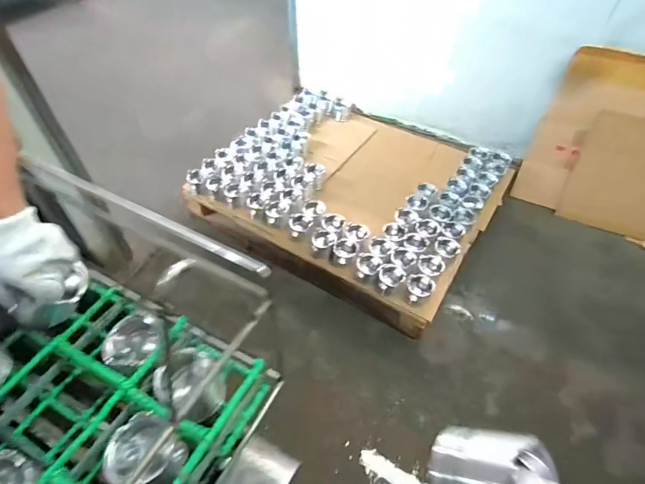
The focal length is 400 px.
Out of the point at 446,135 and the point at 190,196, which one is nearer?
the point at 190,196

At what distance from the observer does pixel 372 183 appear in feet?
6.196

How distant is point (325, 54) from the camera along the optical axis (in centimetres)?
233.0

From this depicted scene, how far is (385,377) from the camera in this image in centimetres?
142.4

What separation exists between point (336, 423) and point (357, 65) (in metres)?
1.919

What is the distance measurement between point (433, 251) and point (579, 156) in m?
0.963

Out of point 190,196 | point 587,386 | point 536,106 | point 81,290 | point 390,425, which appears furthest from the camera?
point 536,106

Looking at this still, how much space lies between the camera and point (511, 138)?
2.059m

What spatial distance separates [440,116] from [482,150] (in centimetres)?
46.8

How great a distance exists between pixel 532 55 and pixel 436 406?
1.658 metres

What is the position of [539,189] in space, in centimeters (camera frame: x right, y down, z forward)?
(108.1, -26.3, 198.8)

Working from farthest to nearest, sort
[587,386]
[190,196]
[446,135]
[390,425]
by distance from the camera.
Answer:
[446,135] > [190,196] > [587,386] > [390,425]

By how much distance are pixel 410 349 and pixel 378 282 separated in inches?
11.93

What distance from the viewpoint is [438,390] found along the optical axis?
140.3 cm

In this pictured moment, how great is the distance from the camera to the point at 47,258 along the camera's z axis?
0.587 metres

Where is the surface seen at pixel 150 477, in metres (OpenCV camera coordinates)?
(-0.229, 0.314, 0.531)

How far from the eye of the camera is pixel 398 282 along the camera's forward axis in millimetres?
1420

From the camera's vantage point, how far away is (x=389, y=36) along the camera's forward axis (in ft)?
7.188

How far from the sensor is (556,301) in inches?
65.90

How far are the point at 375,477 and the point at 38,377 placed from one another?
0.990 metres

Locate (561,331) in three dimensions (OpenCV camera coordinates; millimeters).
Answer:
(937, 352, 1566)

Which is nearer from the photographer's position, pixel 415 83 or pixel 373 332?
pixel 373 332

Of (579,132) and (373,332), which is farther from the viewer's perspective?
(579,132)
